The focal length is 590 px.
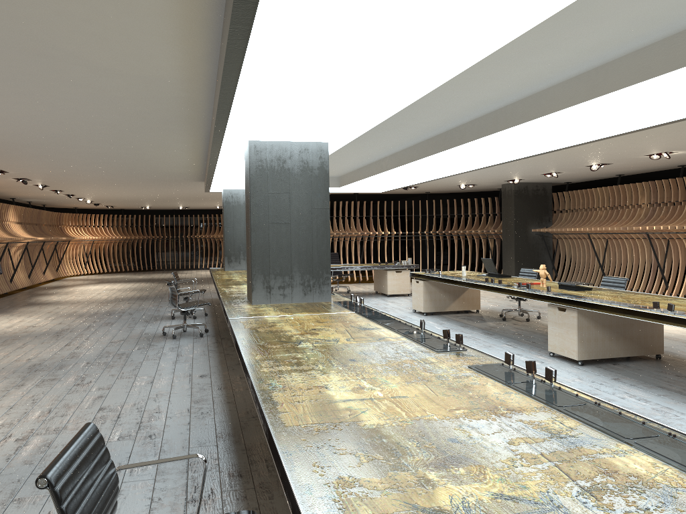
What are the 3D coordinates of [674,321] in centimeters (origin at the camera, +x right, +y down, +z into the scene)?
(297, 67, 532)

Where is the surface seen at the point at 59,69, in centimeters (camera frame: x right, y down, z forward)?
(-214, -134, 449)

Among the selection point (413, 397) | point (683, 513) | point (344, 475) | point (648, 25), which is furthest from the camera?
point (648, 25)

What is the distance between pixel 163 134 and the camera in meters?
7.36

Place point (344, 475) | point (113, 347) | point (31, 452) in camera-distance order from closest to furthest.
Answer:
point (344, 475) → point (31, 452) → point (113, 347)

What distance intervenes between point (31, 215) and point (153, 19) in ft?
59.7

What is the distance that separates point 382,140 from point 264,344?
4.61m

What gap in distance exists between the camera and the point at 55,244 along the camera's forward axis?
20.2 m

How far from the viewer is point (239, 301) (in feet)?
22.5

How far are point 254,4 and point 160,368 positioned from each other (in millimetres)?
5092

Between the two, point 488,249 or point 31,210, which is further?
point 488,249

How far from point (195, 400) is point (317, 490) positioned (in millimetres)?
3954

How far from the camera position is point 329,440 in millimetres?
2166

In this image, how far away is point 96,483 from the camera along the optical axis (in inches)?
73.7

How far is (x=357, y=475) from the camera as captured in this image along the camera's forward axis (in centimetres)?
185

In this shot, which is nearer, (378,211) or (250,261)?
(250,261)

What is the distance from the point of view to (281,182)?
6.54 meters

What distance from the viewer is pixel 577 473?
72.3 inches

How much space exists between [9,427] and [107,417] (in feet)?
2.40

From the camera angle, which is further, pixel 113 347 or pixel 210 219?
pixel 210 219

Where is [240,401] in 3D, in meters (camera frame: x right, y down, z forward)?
(-0.92, 1.40, 5.36)

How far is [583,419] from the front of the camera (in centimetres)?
233

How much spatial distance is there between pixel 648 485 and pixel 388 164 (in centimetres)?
820
